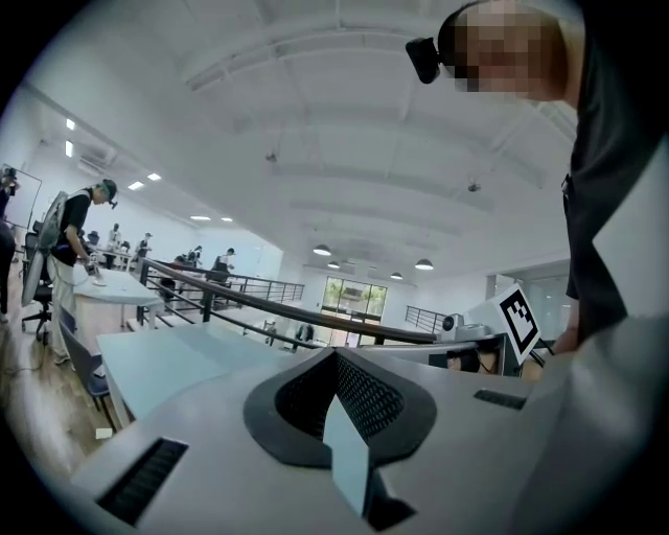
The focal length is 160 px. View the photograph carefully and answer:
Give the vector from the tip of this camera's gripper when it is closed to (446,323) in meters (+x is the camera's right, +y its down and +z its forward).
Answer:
(0.131, 0.014, 0.054)

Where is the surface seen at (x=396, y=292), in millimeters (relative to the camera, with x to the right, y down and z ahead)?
(3026, 1139, 7197)

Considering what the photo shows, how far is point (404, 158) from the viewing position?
2553 mm

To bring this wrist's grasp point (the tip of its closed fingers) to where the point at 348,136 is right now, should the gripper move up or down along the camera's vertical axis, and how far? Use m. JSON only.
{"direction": "up", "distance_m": 2.451}

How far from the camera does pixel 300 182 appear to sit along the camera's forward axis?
3911 millimetres

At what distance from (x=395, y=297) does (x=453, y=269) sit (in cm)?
304.3

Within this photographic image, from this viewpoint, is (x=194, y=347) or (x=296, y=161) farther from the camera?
(x=296, y=161)

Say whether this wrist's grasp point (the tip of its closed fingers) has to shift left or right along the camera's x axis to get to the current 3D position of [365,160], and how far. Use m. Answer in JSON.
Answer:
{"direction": "right", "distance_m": 0.656}

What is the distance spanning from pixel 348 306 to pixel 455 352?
7647 mm

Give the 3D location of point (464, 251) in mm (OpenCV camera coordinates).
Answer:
(4199, -545, 4189)

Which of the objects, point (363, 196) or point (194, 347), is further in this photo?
point (363, 196)

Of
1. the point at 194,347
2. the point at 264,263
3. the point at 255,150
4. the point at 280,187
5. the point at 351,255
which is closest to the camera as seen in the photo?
the point at 194,347

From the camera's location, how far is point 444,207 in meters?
3.456

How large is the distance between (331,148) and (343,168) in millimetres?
590

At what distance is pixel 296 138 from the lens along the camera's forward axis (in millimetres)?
2520

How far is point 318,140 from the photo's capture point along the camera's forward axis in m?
2.569

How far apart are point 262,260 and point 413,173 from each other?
555.0 cm

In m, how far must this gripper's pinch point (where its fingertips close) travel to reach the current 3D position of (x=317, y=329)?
9.500

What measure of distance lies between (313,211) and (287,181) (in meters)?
1.461

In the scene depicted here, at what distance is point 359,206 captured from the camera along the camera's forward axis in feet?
14.556

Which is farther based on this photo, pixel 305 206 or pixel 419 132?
pixel 305 206

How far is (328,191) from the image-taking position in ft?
13.428

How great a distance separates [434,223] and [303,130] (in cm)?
418.7

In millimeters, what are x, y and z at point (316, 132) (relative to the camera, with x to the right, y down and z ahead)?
(-311, -2489, 2347)

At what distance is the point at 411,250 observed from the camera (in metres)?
6.044

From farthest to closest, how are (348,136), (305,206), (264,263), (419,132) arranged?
(264,263) > (305,206) > (348,136) > (419,132)

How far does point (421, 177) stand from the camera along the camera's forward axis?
9.420 ft
